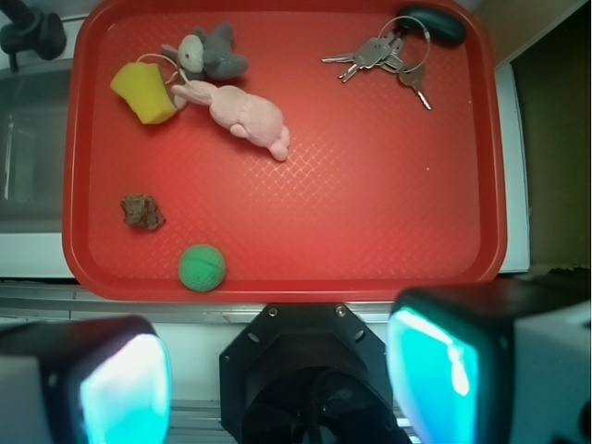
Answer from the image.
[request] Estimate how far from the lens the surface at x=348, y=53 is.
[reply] 28.5 centimeters
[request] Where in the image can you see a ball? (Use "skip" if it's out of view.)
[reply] x=203, y=267
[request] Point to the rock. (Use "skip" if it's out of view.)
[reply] x=141, y=212
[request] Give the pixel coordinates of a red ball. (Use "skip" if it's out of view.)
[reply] skip
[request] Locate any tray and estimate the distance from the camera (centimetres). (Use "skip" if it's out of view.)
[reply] x=370, y=185, 27.9 centimeters
